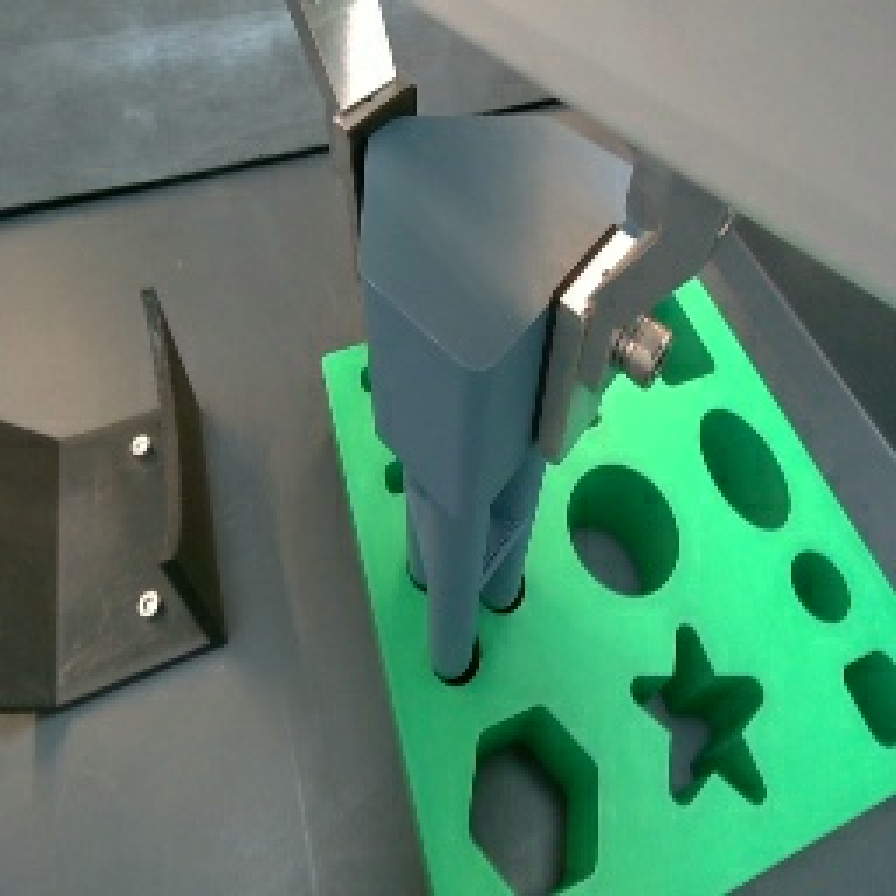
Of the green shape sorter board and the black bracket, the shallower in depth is the green shape sorter board.
